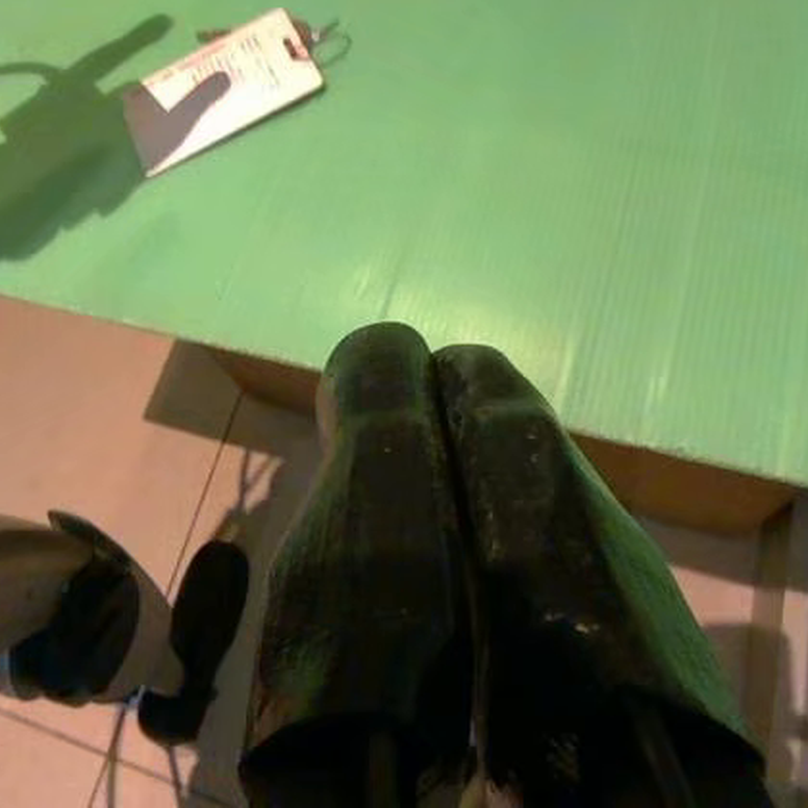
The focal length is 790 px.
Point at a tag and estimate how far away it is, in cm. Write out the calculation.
Location: (251, 72)
Endpoints: (131, 135), (305, 45)
Span in pixels = sqrt((305 - 131)^2 + (135 - 45)^2) = 196 px
Actual span: about 8.0 cm
Distance = focal length * actual span / span in pixels = 790 * 8.0 / 196 = 32.2 cm
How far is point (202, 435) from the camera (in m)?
0.745
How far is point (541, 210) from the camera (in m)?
0.261
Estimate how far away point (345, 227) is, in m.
0.279
